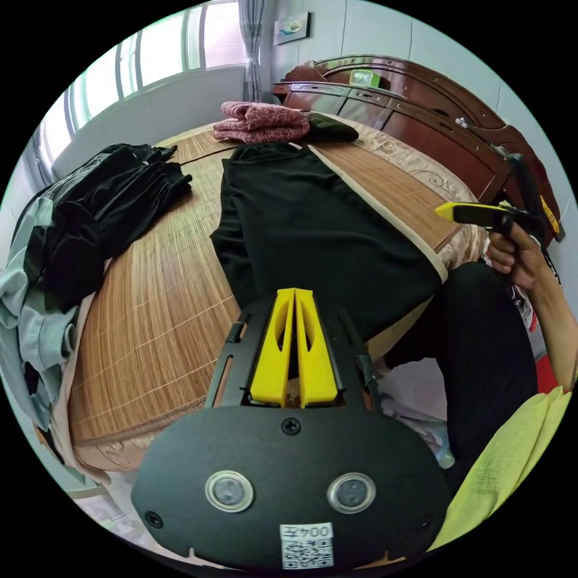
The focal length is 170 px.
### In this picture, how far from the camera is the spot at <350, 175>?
approximately 55.9 cm

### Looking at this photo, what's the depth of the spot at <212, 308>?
approximately 29.2 cm

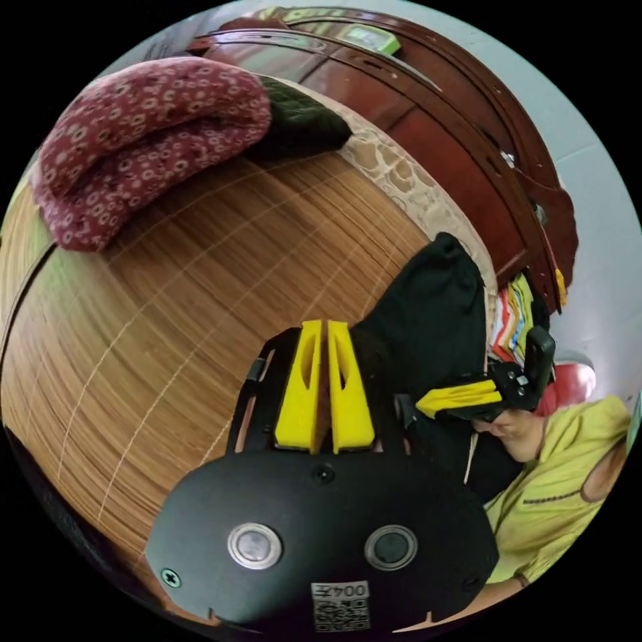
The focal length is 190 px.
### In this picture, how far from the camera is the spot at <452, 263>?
approximately 44.7 cm

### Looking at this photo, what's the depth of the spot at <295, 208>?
approximately 30.8 cm

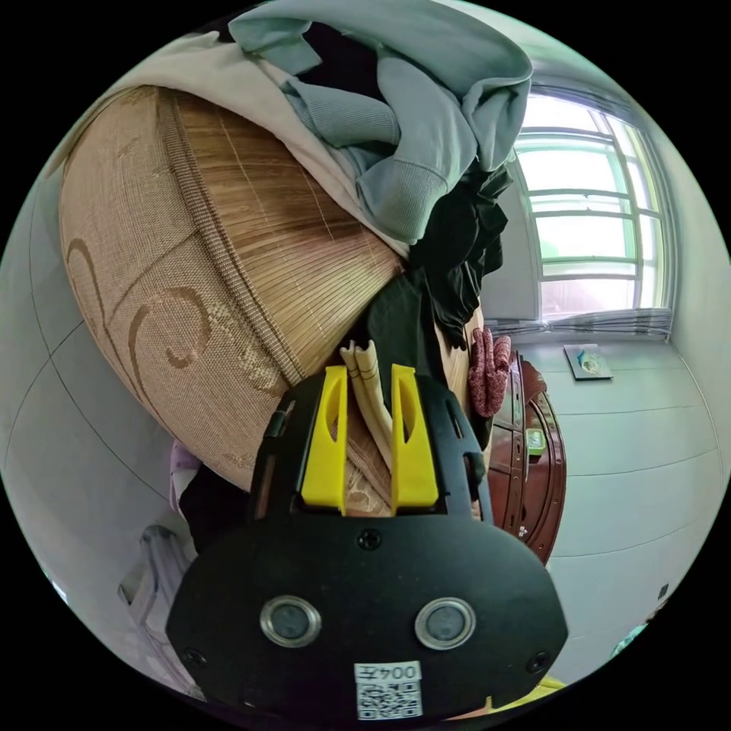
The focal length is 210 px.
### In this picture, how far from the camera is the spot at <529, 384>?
approximately 235.7 cm

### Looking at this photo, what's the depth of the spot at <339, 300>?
approximately 27.9 cm

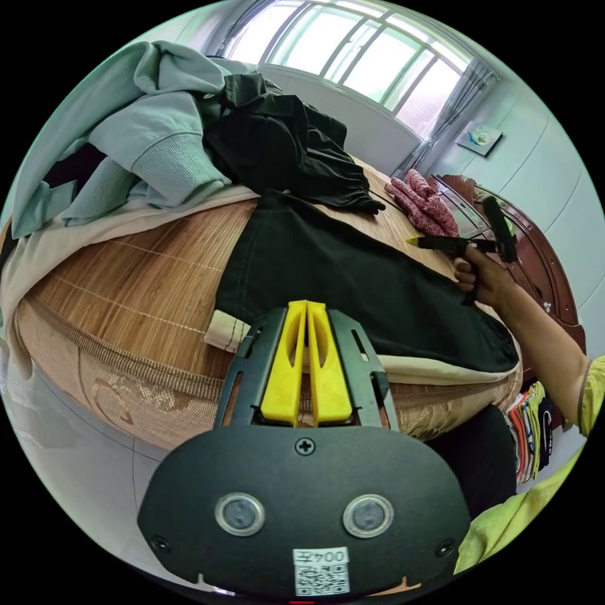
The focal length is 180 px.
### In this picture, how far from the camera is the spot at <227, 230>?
approximately 29.0 cm

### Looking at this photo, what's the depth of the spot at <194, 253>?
approximately 23.9 cm

